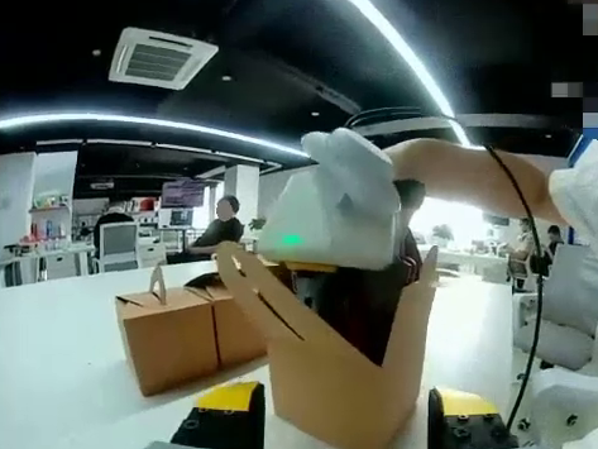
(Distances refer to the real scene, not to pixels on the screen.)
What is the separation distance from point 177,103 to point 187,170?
3.07m

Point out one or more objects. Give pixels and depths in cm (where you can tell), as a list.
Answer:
- open brown paper box (334, 378): 14.0 cm
- white table (54, 385)

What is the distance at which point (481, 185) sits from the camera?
0.707ft

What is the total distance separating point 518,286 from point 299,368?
3.61 meters

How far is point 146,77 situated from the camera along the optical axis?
2.05 metres

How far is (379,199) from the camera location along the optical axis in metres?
0.12

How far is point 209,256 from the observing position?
2.41 metres

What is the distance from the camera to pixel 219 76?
2627 mm

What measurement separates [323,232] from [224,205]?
2.66m

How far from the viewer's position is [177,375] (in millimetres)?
220

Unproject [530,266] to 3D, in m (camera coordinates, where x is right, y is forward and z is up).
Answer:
(2.894, 2.411, -0.413)

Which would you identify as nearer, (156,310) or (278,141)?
(156,310)

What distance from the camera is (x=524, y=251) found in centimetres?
247.4

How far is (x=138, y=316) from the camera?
0.661 ft

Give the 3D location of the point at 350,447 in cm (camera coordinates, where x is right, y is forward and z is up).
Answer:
(3.1, 13.5, -15.3)

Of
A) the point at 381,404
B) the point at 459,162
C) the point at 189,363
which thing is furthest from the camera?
the point at 189,363

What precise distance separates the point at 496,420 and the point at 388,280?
12.0 cm

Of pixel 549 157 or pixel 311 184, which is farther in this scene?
pixel 549 157
